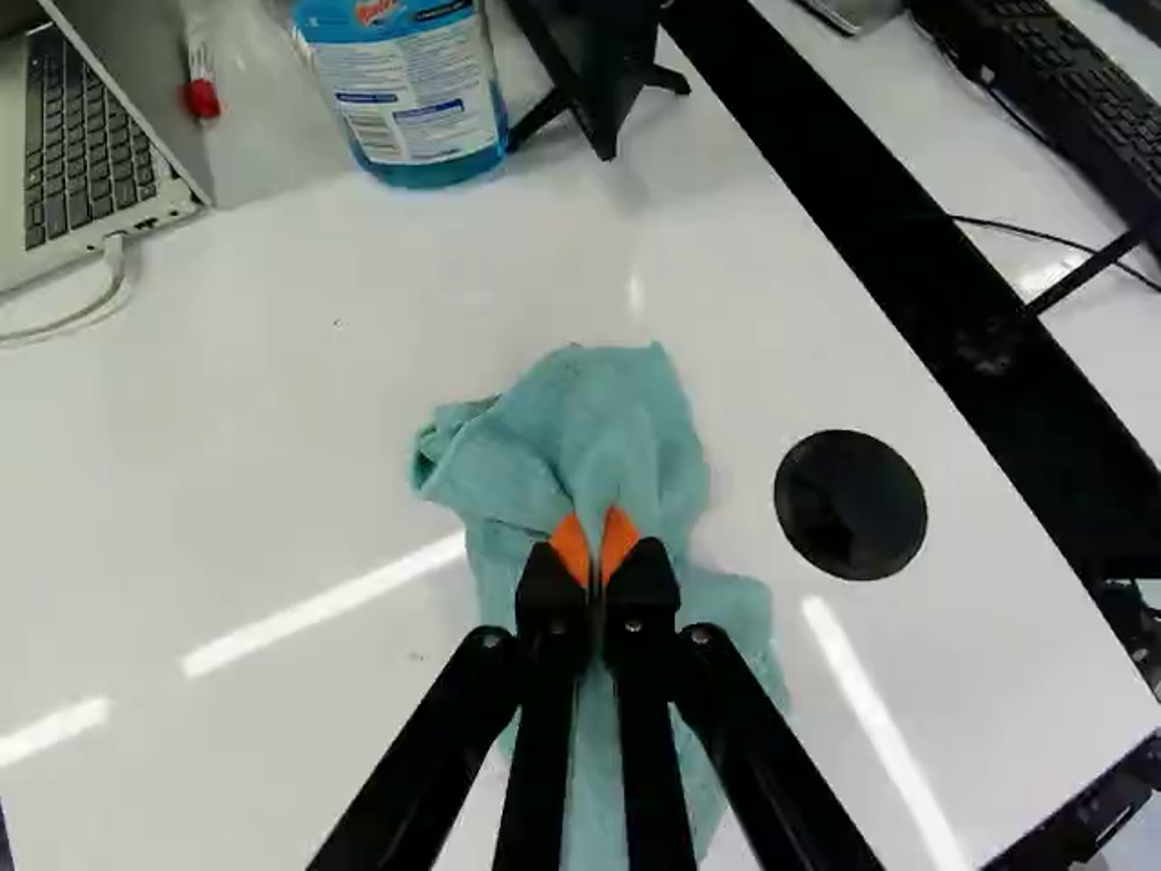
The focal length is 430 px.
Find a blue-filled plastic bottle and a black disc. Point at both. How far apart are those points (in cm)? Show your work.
Blue-filled plastic bottle: at (409, 93), depth ≈ 25.5 cm
Black disc: at (849, 505), depth ≈ 25.4 cm
Difference in the image plane ≈ 35.7 cm
Depth difference = 25.5 - 25.4 = 0.1 cm
Straight-line distance = √(difference in the image plane² + depth difference²) = √(35.7² + 0.1²) = 35.7 cm
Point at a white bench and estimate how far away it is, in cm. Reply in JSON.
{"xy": [256, 436], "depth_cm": 26.5}
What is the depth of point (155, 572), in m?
0.241
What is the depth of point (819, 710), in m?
0.225
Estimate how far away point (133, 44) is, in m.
0.259
